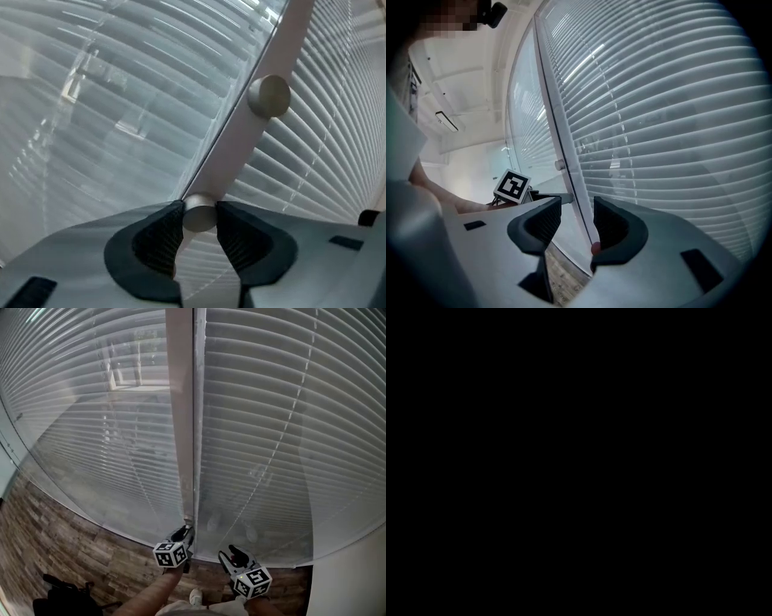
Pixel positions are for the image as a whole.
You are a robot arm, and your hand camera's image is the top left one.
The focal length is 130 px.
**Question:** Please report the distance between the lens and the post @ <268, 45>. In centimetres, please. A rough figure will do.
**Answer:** 8 cm

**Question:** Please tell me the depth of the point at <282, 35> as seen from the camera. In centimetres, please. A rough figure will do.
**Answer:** 8 cm

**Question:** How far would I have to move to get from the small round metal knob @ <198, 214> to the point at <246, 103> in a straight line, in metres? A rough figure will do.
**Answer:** 0.09 m

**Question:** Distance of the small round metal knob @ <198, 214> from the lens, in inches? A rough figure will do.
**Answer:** 4 in

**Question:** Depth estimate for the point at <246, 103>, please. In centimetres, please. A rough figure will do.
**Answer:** 9 cm

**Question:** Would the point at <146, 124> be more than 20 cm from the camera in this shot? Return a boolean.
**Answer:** false

